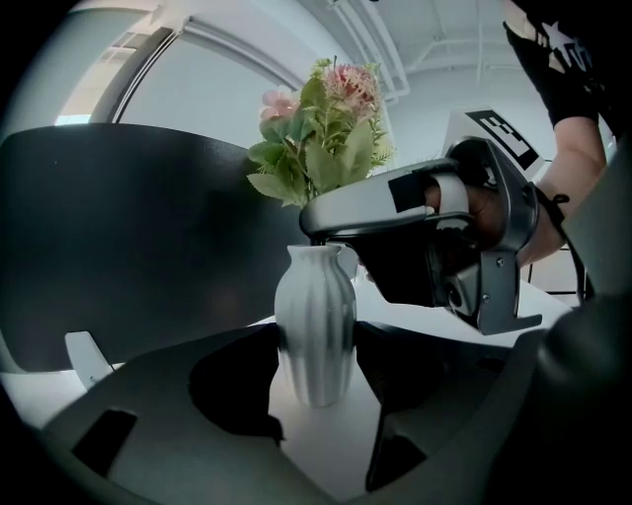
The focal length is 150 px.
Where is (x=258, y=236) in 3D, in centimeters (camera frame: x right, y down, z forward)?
(-7.3, -2.1, 18.2)

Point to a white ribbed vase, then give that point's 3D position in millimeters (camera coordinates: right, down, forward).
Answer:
(314,321), at (-1, 37, 76)

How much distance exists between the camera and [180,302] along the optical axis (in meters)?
0.112

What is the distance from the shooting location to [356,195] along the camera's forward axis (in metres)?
0.078

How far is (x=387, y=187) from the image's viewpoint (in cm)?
7.0

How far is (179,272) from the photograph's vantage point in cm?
11.3

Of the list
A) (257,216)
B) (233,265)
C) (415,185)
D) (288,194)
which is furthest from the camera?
(257,216)

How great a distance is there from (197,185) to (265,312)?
174mm

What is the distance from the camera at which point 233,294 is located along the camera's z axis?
15.7cm

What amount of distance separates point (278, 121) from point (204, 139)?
0.095 m

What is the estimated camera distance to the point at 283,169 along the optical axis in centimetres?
10.3

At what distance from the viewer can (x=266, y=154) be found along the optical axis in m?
0.117

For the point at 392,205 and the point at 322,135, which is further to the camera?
the point at 322,135

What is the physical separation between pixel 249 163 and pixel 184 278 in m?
0.154

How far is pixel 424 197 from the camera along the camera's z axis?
0.064 meters

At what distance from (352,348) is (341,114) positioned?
0.170 metres

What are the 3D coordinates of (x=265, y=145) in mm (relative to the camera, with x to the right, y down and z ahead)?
(-47, -100, 118)

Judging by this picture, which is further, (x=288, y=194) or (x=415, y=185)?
(x=288, y=194)
